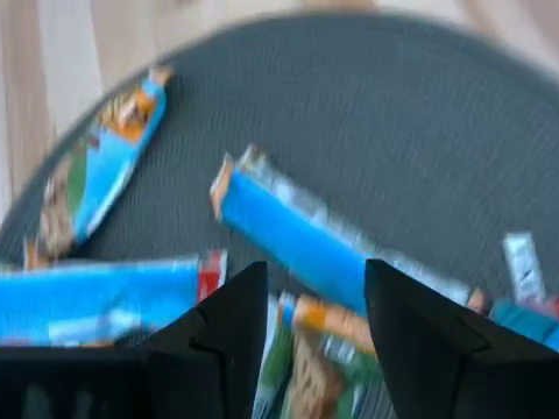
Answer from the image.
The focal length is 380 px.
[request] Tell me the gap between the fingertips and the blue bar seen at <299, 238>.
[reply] 65 millimeters
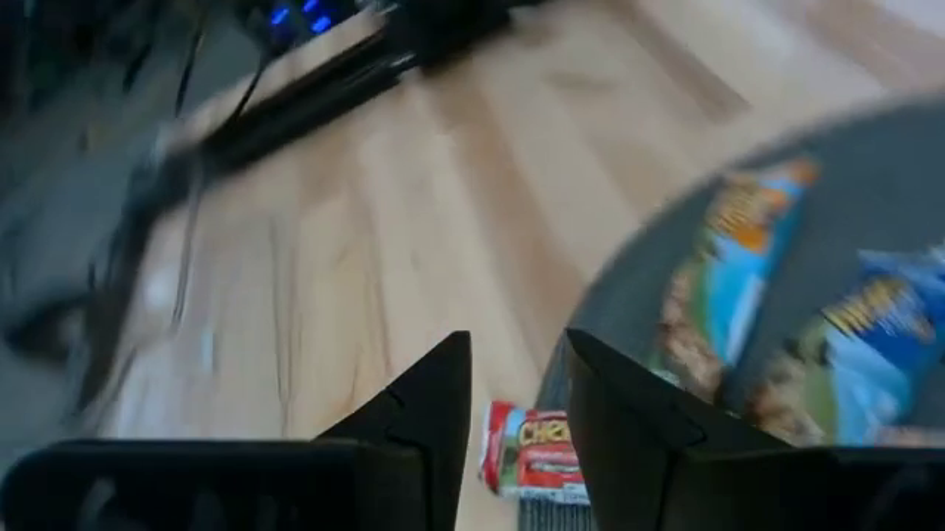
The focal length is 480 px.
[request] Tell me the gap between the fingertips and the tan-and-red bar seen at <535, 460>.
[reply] 107 millimeters
